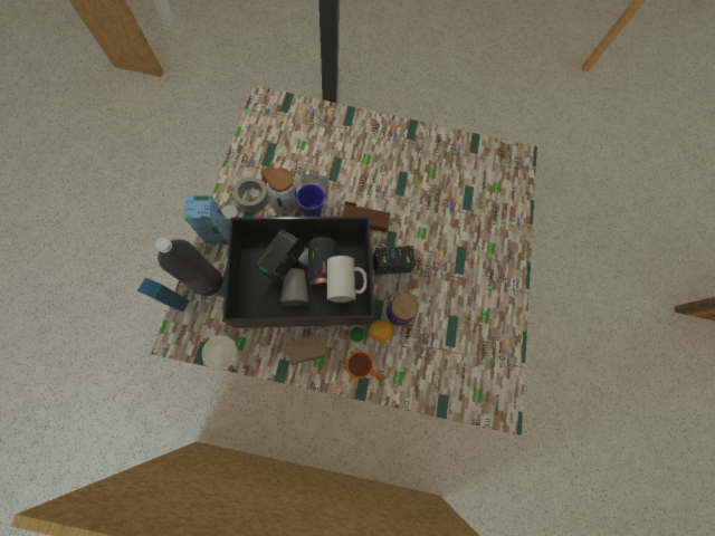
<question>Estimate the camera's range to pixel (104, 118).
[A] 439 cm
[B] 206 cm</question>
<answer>B</answer>
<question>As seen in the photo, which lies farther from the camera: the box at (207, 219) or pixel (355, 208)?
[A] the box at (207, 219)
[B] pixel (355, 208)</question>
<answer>B</answer>
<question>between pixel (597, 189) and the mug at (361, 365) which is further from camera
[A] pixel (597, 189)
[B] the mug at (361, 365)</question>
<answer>A</answer>
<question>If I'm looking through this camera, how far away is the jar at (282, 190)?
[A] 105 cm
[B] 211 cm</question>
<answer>A</answer>
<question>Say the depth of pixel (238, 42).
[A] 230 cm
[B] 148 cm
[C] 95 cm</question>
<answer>A</answer>
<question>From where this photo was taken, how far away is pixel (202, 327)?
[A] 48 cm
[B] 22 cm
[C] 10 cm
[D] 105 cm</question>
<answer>D</answer>
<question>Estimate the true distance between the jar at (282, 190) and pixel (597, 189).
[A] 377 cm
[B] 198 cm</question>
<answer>B</answer>
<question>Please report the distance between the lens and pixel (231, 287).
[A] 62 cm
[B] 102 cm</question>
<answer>B</answer>
